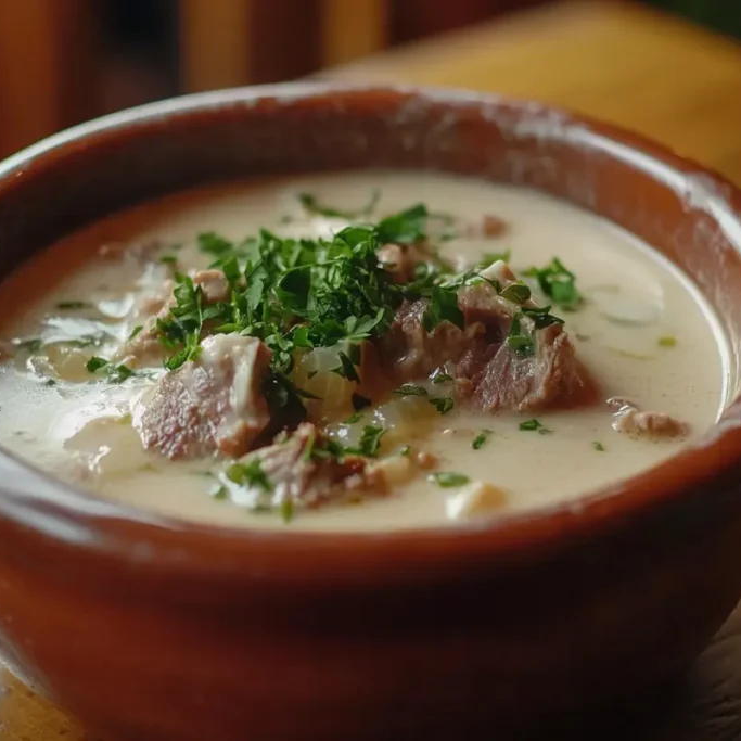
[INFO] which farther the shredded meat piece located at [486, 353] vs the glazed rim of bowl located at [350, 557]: the shredded meat piece
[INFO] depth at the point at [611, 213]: 0.436 m
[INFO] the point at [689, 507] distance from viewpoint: 0.312 m
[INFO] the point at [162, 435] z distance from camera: 0.359 m
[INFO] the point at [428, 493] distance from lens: 0.348 m
